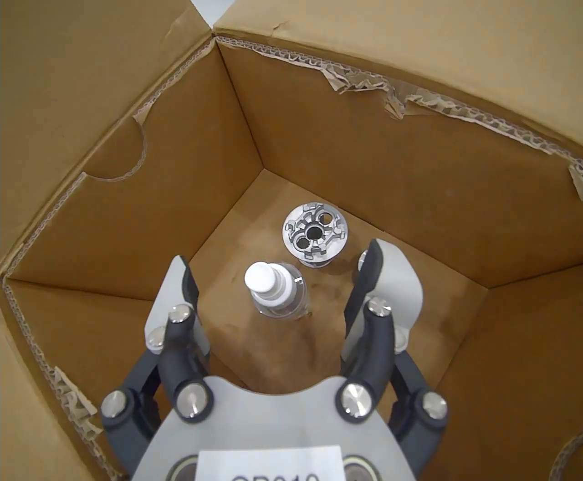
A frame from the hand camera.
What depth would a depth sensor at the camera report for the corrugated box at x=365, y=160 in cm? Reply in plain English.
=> It's 16.9 cm away.
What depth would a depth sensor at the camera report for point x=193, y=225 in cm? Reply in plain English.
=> It's 25.5 cm away.
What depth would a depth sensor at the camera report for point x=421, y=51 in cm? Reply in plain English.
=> It's 10.9 cm away.
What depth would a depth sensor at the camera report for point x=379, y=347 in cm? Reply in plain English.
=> It's 7.1 cm away.
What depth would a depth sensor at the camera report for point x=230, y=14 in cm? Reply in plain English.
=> It's 15.4 cm away.
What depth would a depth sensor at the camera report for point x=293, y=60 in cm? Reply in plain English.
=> It's 13.7 cm away.
